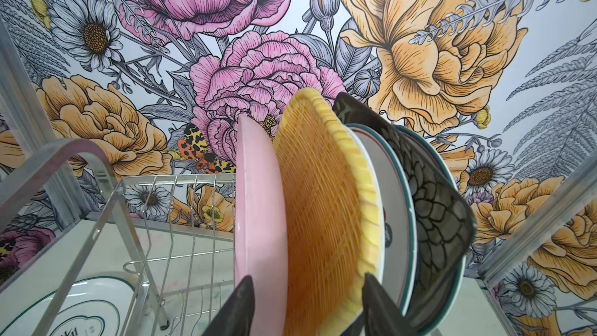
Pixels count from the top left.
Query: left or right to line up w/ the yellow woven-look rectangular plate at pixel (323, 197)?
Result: right
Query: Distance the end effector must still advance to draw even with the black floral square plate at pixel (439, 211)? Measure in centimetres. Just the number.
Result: 4.9
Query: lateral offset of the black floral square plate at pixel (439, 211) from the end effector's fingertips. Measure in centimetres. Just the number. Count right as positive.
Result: +8.5
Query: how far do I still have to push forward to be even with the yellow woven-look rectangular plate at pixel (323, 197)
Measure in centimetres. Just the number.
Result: 7.5
